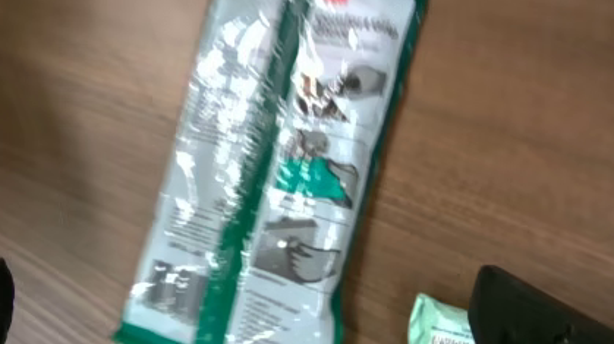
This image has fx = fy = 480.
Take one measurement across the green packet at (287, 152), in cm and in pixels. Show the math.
Physical size ≈ 12.9 cm
Opposite edges: (178, 125), (375, 174)
Apparent size = √((375 - 178)² + (174 - 125)²) = 203 px
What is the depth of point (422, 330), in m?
0.245
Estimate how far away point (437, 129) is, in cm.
27.3
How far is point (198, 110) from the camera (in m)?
0.314
